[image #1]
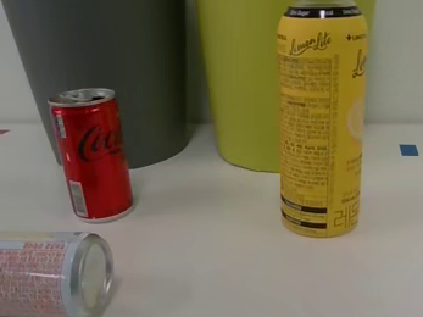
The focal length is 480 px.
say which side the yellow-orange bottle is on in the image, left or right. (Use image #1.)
right
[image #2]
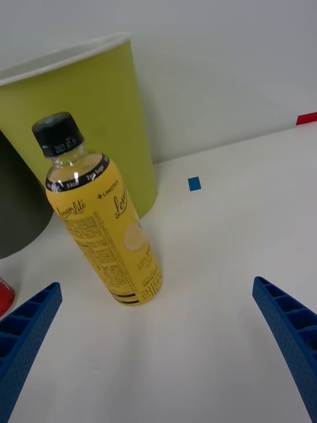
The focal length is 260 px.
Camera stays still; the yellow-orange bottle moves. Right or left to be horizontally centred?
right
